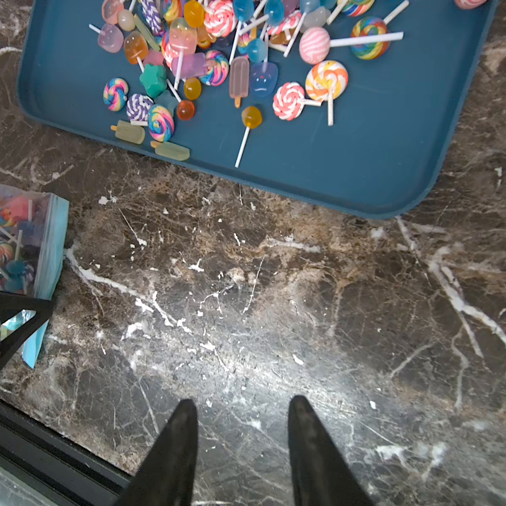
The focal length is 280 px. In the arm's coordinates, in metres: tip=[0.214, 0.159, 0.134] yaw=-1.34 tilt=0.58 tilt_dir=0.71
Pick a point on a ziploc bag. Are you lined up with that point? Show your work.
Ziploc bag: at (8, 257)
Going straight down, the gripper lands at: (290, 330)
Offset right in the image ≈ -0.269 m
Offset up in the image ≈ 0.051 m
Image right, in the arm's axes = (cos(yaw), sin(yaw)) = (cos(-1.34), sin(-1.34)) = (0.229, -0.973)
Image up, in the arm's axes = (-sin(yaw), cos(yaw)) = (0.973, 0.229)
Move = offset right × image right + offset up × image up = -0.269 × (0.229, -0.973) + 0.051 × (0.973, 0.229) = (-0.012, 0.273) m
Goal = tip + move = (0.214, 0.159) + (-0.012, 0.273) = (0.202, 0.432) m
Length of the move = √((-0.012)² + 0.273²) = 0.273 m
Lined up (within 0.02 m)? 0.273 ≥ 0.02, so no
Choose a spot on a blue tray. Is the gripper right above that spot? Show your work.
Blue tray: at (362, 165)
Going straight down, the gripper lands at: (290, 330)
Offset right in the image ≈ 0.052 m
Offset up in the image ≈ 0.110 m
Image right, in the arm's axes = (cos(yaw), sin(yaw)) = (cos(-1.34), sin(-1.34)) = (0.229, -0.973)
Image up, in the arm's axes = (-sin(yaw), cos(yaw)) = (0.973, 0.229)
Move = offset right × image right + offset up × image up = 0.052 × (0.229, -0.973) + 0.110 × (0.973, 0.229) = (0.119, -0.025) m
Goal = tip + move = (0.214, 0.159) + (0.119, -0.025) = (0.333, 0.134) m
Length of the move = √(0.119² + (-0.025)²) = 0.122 m
Lined up (within 0.02 m)? 0.122 ≥ 0.02, so no
